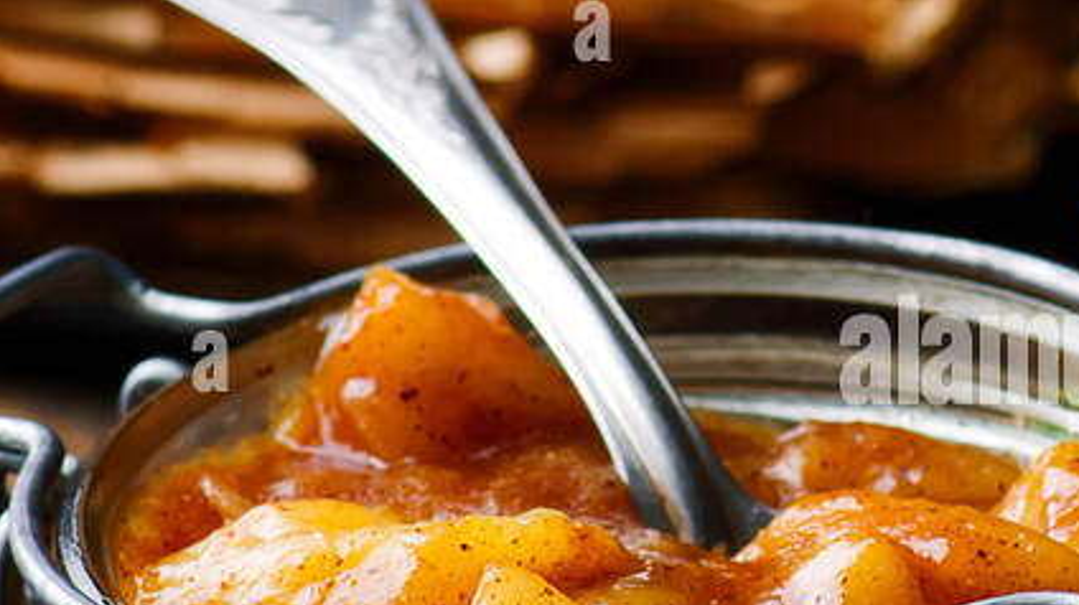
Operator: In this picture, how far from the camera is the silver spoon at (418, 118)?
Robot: About 462mm.
